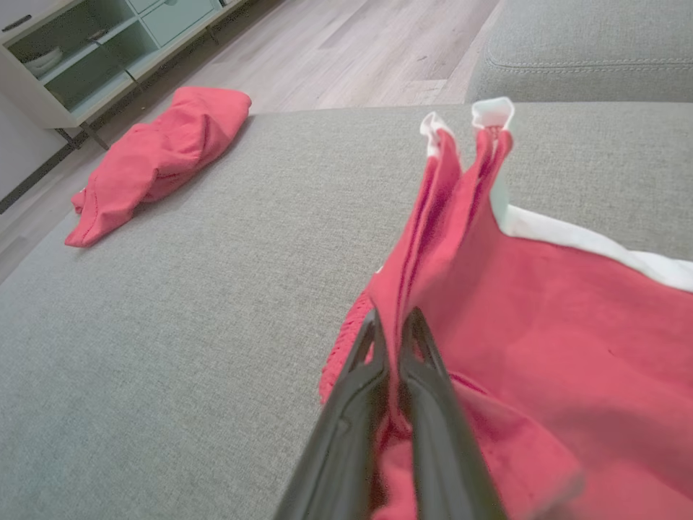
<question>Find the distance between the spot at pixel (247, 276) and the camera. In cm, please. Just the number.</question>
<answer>25.6</answer>
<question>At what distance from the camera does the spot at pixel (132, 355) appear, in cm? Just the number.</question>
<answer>25.7</answer>
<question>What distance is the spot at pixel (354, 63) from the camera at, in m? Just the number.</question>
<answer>1.418</answer>
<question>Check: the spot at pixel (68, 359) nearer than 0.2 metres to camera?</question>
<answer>No.</answer>
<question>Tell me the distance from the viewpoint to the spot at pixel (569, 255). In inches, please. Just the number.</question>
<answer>6.0</answer>
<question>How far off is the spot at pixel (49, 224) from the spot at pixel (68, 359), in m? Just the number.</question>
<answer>1.555</answer>
